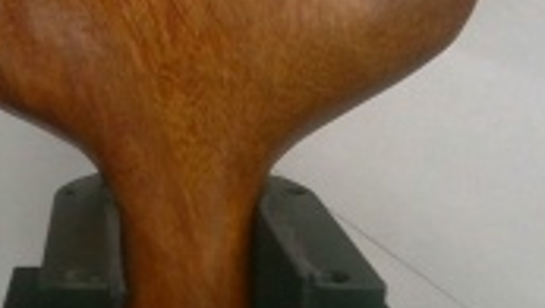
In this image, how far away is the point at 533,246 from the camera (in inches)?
8.87

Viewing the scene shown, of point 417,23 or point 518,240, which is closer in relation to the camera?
point 417,23

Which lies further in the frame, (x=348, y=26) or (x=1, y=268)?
(x=1, y=268)

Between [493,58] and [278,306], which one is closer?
[278,306]

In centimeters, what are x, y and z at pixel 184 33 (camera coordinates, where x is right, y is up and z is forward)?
(-1.1, 1.4, 8.3)

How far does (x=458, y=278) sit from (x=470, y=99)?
6.6 cm

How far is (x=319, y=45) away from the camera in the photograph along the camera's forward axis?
0.286 ft

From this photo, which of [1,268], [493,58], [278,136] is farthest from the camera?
[493,58]

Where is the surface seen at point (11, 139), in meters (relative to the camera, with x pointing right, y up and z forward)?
(-0.092, 0.006, 0.231)

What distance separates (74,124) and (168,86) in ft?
0.043

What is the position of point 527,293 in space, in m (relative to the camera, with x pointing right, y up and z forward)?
(0.072, -0.041, 0.217)

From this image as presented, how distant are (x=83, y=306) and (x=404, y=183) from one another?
0.576ft

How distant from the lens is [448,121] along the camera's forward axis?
0.810ft

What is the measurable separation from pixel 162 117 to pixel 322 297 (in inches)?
1.12

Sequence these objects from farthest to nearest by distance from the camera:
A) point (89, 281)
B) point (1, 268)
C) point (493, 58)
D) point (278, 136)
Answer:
point (493, 58), point (1, 268), point (278, 136), point (89, 281)

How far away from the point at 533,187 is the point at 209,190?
0.571 feet

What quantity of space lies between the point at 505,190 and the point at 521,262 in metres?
0.024

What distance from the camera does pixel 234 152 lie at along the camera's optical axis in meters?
0.086

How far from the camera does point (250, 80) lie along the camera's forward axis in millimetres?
85

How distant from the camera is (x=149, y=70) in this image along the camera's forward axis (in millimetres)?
82

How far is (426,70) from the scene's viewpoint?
10.17 inches

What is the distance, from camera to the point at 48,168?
0.744ft

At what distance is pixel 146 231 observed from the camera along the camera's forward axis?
8.3cm
